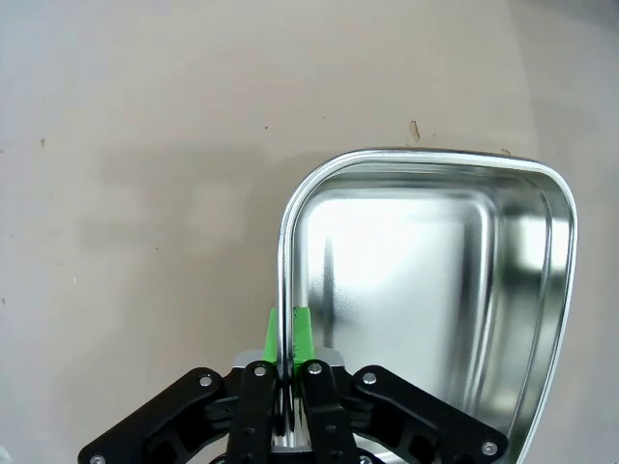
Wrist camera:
Operator: Please determine how far apart point [15, 237] and point [252, 63] are. Measure in centimetres.
Robot: roughly 15.6 cm
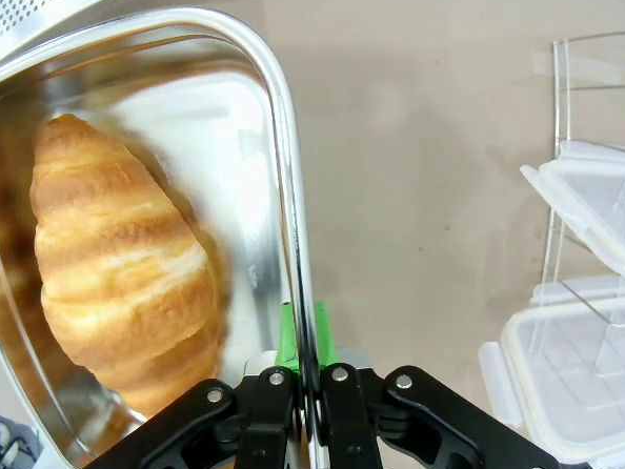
Operator: Please determine how far apart point [596, 27] and point [481, 135] are. Measure in centimetres.
Robot: roughly 14.8 cm
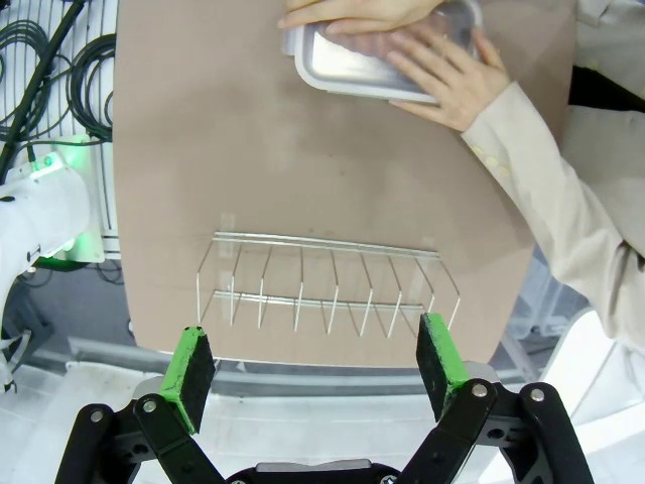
Operator: Please determine how far apart point [486, 136] and point [152, 44] are. Measure in centimetres.
Robot: roughly 39.3 cm
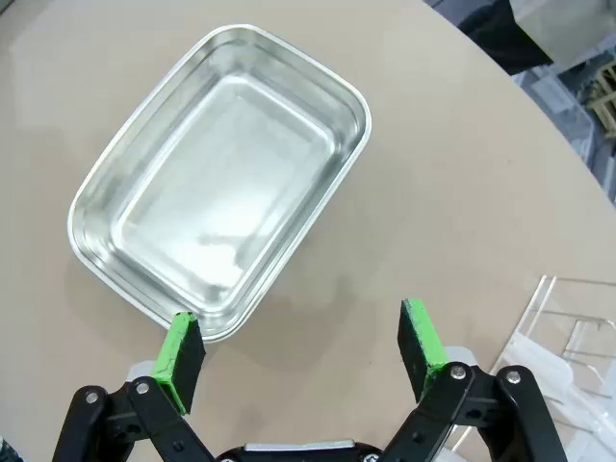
Operator: Please determine how far apart point [391, 434] and point [325, 134] are. Measure in centimetres.
Robot: roughly 25.1 cm
